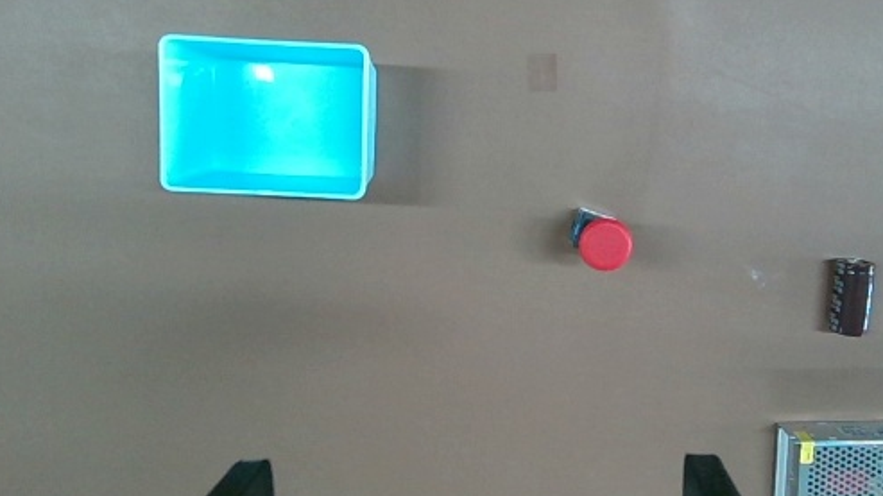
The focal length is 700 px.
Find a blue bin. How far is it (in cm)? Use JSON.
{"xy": [260, 115], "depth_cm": 55.1}
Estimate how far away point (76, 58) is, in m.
0.540
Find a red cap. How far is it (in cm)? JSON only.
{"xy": [606, 240], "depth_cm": 50.0}
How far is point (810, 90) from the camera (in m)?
0.566
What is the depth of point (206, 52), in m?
0.515
